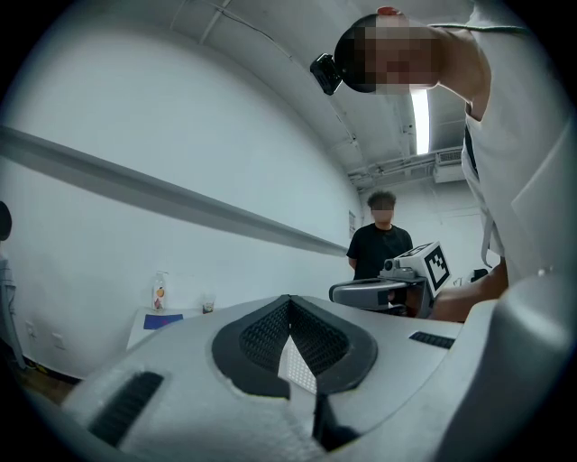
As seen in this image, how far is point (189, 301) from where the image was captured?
72.1 cm

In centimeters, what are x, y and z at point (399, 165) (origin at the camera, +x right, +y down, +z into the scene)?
(221.0, -127.0, 209.4)

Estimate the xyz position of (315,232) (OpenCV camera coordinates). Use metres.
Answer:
(0.326, 0.027, 1.542)

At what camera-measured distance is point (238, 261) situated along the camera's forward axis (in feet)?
3.308

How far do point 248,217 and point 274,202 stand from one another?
248 millimetres

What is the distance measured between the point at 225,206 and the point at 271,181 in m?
0.452

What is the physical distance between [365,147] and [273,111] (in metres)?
1.772

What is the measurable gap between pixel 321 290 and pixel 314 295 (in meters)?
0.180

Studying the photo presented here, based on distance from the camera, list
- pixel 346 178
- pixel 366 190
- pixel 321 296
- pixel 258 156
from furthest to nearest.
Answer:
pixel 366 190 > pixel 346 178 > pixel 321 296 > pixel 258 156

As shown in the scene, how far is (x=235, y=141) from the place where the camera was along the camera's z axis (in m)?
0.894

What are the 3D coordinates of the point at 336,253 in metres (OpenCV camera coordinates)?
(0.833, 0.393, 2.220)

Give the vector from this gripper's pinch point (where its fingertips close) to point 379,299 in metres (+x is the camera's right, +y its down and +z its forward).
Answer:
(0.109, 0.035, 0.034)

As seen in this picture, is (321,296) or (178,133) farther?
(321,296)

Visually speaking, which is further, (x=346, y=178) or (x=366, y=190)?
(x=366, y=190)

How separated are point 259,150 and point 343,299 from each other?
1.216m

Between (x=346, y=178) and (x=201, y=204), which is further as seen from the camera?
(x=346, y=178)

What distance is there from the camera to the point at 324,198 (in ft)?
5.773

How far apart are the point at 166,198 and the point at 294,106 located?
6.055ft

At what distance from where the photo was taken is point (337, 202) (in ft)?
6.781

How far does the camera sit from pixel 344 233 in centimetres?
217.0

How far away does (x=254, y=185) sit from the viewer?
100.0cm

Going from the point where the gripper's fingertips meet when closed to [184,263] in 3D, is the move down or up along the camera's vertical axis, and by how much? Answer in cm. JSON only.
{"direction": "down", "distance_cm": 15.7}

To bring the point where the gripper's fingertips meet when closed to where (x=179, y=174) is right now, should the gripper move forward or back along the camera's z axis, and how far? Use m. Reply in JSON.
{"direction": "forward", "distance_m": 0.518}

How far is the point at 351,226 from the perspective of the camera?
2.425 m

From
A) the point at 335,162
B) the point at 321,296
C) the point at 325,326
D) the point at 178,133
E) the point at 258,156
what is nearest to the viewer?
the point at 325,326

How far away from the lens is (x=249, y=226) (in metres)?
1.103

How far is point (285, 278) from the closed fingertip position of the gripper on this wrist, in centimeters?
131.6
